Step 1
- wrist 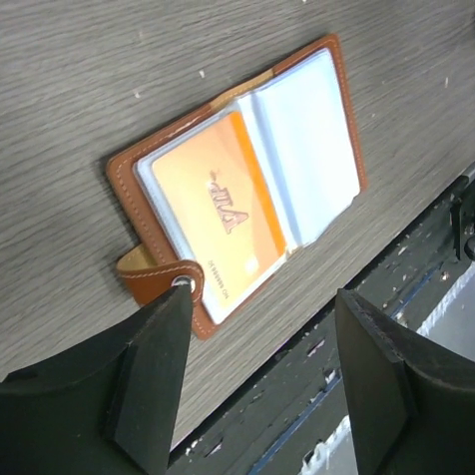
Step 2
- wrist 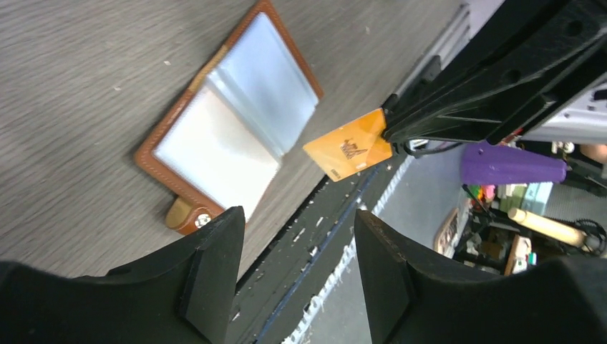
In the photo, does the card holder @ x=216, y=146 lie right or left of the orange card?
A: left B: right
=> A: left
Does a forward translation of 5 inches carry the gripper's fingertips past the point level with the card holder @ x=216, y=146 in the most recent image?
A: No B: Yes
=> B: Yes
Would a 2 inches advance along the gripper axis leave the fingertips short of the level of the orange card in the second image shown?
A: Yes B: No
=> A: Yes
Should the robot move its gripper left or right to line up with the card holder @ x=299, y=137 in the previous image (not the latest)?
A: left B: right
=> B: right
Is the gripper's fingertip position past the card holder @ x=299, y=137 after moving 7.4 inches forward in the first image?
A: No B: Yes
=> B: Yes
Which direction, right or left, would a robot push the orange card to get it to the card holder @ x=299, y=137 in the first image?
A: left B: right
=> B: right
